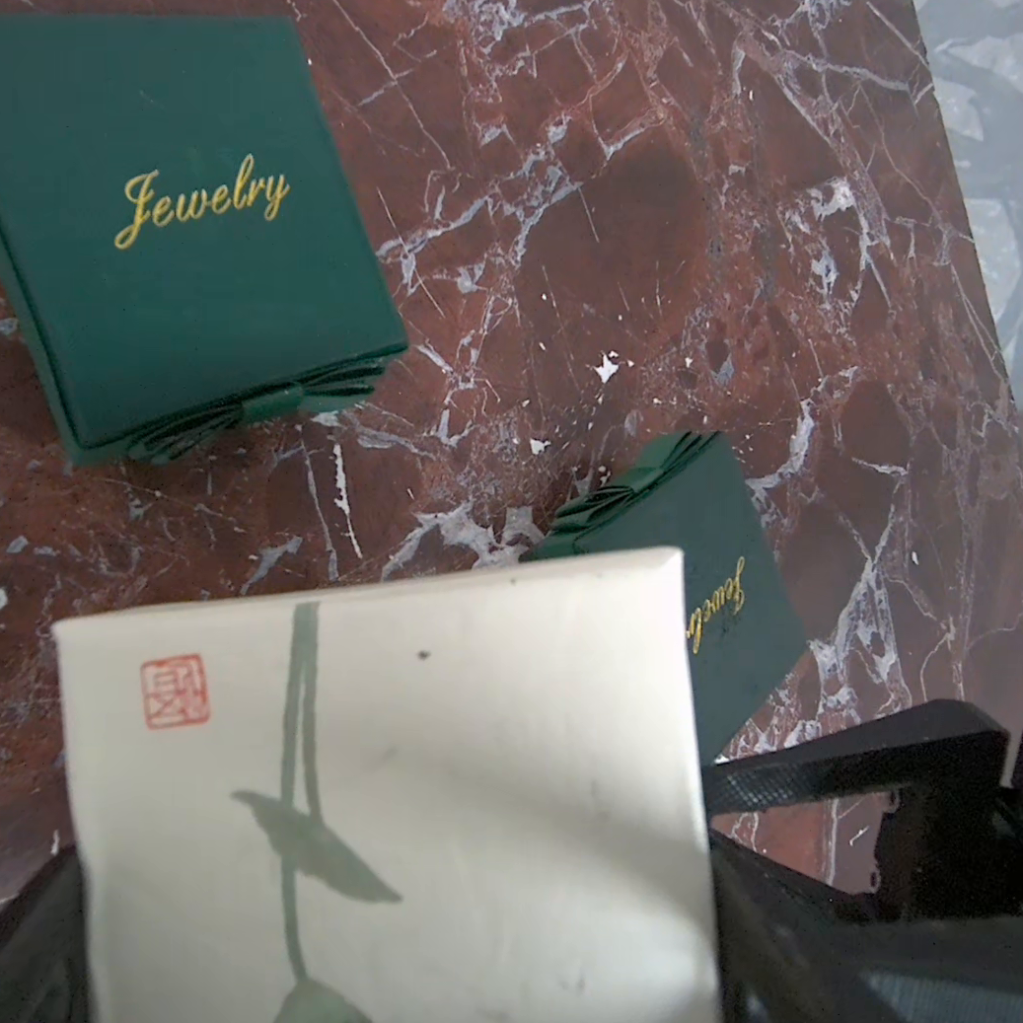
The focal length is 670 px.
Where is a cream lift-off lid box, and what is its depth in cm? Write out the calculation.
Location: (388, 794)
Opposite edges: (84, 882), (704, 827)
Span in the image = √((704 - 84)² + (882 - 827)²) = 622 px
True span ≈ 8.2 cm
Depth = focal length · true span / span in the image = 670 · 8.2 / 622 = 8.8 cm
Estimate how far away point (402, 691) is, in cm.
8.9
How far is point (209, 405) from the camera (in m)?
0.148
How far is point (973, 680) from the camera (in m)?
0.393
